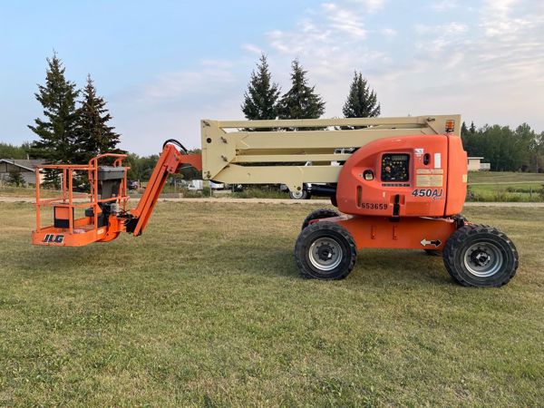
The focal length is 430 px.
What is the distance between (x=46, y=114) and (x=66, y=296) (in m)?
36.8

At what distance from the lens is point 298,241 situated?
21.1ft

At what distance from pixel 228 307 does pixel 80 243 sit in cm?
297

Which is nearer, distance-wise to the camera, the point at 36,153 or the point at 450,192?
the point at 450,192

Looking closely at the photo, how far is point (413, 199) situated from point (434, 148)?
770mm

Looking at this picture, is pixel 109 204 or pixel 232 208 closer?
pixel 109 204

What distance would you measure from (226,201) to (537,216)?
12.0 m

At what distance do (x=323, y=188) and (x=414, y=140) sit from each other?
171 centimetres

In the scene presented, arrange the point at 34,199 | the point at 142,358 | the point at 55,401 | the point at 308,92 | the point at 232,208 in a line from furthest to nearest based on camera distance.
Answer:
the point at 308,92
the point at 34,199
the point at 232,208
the point at 142,358
the point at 55,401

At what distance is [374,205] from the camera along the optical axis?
620 centimetres

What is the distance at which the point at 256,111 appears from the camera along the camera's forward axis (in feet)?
106

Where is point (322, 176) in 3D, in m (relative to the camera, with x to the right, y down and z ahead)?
(0.80, -0.44, 6.76)

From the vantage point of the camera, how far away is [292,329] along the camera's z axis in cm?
443

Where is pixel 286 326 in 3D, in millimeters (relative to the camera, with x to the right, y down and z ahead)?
(148, 1297, 4488)

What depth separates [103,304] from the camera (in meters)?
5.23

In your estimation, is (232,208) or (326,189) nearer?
(326,189)

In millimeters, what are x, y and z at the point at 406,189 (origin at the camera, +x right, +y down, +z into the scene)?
(1936, -202, 6113)

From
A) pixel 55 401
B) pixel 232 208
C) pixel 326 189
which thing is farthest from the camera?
pixel 232 208

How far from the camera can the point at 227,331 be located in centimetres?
437

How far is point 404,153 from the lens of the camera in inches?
241

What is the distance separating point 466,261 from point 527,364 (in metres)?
2.55

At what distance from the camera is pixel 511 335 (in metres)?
4.33

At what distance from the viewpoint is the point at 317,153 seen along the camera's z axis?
7.05m
